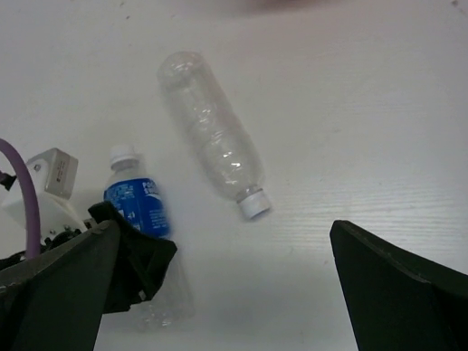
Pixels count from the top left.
| the plain bottle @ (198, 104) distance to camera | 0.455 meters |
| camera-to-blue-labelled bottle @ (134, 193) distance | 0.386 meters |
| the plain bottle @ (198, 104) width, estimated | 0.065 meters |
